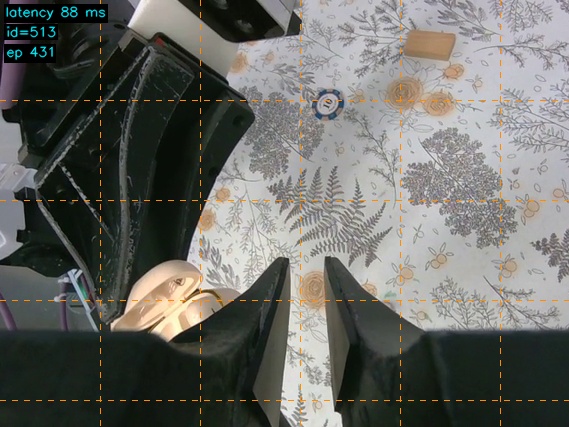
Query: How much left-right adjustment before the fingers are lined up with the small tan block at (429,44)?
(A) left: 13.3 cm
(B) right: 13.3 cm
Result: (B) right: 13.3 cm
